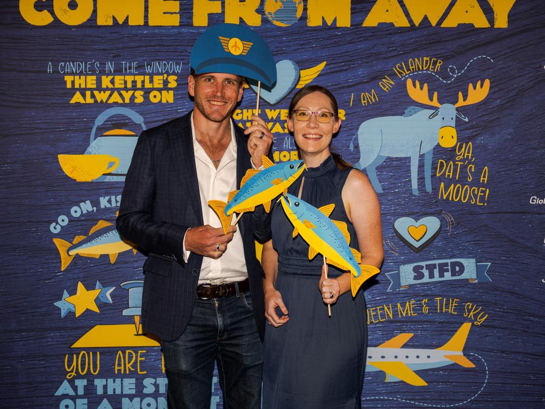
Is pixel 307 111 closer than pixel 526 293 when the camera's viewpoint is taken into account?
Yes

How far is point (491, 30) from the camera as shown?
2.67m

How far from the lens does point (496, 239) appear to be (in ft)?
8.87

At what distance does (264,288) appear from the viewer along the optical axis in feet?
6.61

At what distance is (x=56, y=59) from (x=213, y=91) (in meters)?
1.11

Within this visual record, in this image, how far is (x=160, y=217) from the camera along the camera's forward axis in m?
2.00

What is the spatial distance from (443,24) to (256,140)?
1.44 meters

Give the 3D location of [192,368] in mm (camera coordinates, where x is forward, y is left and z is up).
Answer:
(1988, 324, -667)

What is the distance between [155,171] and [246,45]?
632 mm

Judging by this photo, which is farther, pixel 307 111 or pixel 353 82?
pixel 353 82

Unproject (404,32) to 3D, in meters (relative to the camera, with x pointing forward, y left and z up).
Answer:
(2.64, -0.72, 0.93)

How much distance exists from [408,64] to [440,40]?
22cm

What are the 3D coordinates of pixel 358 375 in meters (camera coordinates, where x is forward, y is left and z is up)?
(1.83, -0.32, -0.64)

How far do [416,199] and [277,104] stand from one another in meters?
0.92

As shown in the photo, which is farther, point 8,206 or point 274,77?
point 8,206

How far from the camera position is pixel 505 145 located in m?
2.69

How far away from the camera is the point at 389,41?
2.64 metres

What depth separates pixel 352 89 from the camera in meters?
2.64

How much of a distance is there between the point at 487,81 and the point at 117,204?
2122 mm

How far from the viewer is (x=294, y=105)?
6.28 feet

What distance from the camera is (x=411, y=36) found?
265cm
